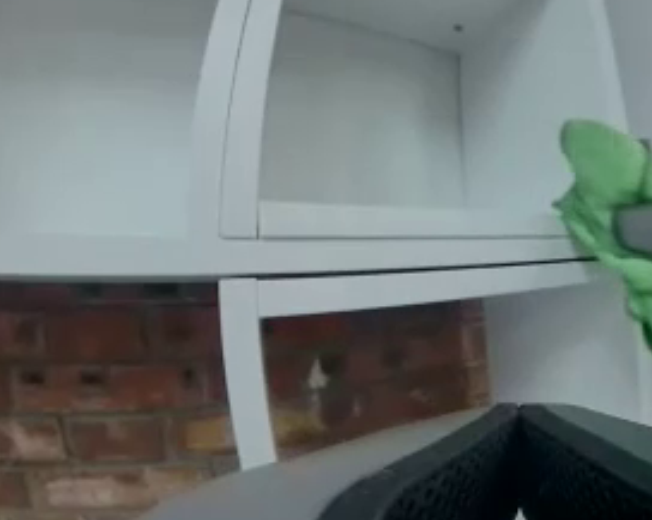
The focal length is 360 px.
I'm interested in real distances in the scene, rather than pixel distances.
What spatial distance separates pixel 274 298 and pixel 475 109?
0.39 meters

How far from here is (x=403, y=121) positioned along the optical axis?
441 mm

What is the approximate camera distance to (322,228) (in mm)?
173

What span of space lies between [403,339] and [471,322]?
0.353 ft

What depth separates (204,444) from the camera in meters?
0.44

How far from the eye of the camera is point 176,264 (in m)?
0.16

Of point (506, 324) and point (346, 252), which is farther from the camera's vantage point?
point (506, 324)

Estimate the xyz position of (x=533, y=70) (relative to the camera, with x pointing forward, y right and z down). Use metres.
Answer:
(0.312, 0.204, -0.208)

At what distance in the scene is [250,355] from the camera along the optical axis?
0.17 m

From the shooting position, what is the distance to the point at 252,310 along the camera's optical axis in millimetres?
167

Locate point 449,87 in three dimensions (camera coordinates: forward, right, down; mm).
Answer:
(454, 154, -242)

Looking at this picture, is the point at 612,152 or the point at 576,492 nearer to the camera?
the point at 576,492

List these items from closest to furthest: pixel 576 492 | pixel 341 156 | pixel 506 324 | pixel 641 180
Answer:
pixel 576 492 < pixel 641 180 < pixel 506 324 < pixel 341 156

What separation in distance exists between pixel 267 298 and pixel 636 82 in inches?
28.01

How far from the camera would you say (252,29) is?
6.70 inches

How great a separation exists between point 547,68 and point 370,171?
0.765ft

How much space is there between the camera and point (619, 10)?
0.45 meters

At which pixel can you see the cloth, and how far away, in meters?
(650, 269), 0.130 meters
